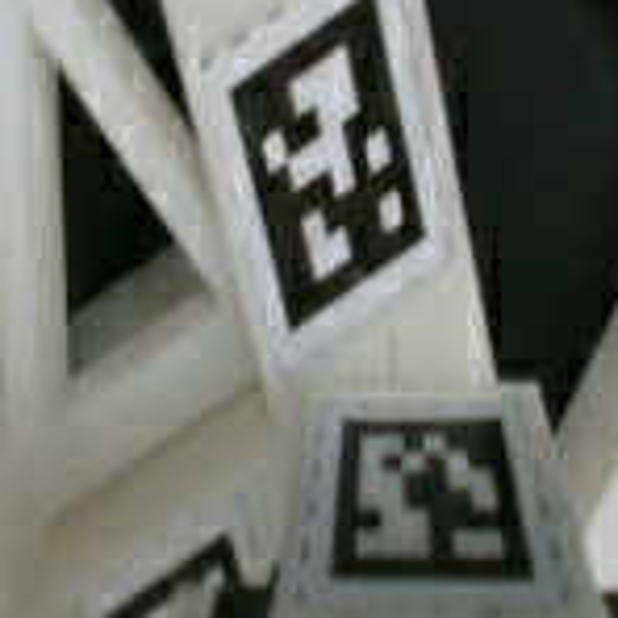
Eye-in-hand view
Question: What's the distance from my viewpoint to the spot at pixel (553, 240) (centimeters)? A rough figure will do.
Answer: 18 cm

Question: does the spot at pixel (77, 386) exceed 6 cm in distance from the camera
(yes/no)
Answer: Yes

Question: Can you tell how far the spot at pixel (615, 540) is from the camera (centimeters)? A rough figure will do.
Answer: 17 cm

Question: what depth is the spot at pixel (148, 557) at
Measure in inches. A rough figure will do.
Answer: 4 in

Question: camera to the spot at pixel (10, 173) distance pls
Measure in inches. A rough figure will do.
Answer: 4 in

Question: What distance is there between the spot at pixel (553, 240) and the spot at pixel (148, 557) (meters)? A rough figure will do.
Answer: 0.13 m

